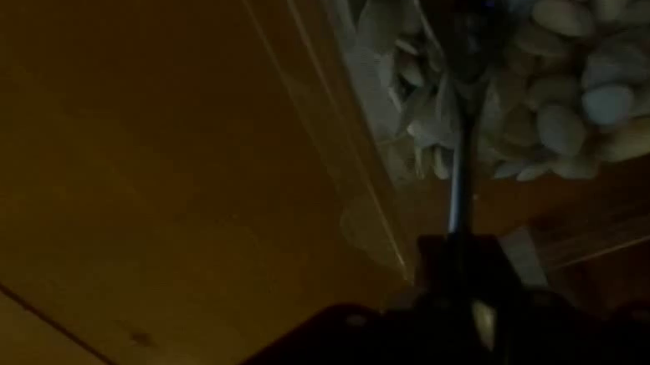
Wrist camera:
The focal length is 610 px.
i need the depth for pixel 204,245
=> Pixel 204,245 lies at roughly 27.5 centimeters from the camera.
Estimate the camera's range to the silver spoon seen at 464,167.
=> By my estimate, the silver spoon seen at 464,167 is 15.1 centimeters from the camera.
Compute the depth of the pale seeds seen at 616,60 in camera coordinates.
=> The range from the camera to the pale seeds seen at 616,60 is 17.1 centimeters.
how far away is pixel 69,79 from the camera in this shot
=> Measured from the camera, pixel 69,79 is 20.6 centimeters away.
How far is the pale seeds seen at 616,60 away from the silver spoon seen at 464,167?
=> The straight-line distance between the pale seeds seen at 616,60 and the silver spoon seen at 464,167 is 6.0 centimeters.
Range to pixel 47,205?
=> The estimated depth of pixel 47,205 from the camera is 24.2 centimeters.
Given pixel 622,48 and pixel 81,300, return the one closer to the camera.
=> Of pixel 622,48 and pixel 81,300, the shallower in depth is pixel 622,48.
